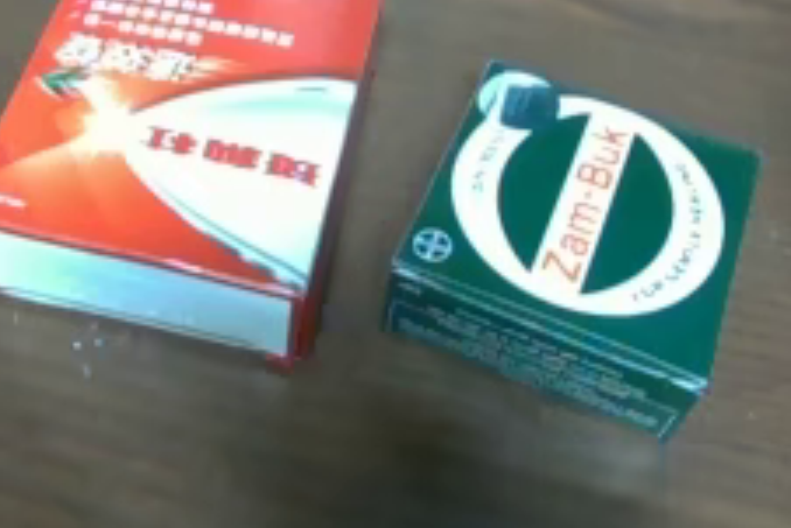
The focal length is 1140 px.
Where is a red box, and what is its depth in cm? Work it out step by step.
Pixel: (145, 208)
Endpoints: (16, 92), (339, 170)
Apparent span = √((339 − 16)² + (170 − 92)²) = 332 px
Physical span ≈ 6.9 cm
Depth = focal length × physical span ÷ apparent span = 1140 × 6.9 ÷ 332 = 23.7 cm
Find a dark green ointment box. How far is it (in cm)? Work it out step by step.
Pixel: (572, 236)
Endpoints: (431, 185), (727, 303)
Apparent span = √((727 − 431)² + (303 − 185)²) = 319 px
Physical span ≈ 6.1 cm
Depth = focal length × physical span ÷ apparent span = 1140 × 6.1 ÷ 319 = 21.8 cm
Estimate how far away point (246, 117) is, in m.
0.237
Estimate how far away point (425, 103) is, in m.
0.282
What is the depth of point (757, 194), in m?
0.269
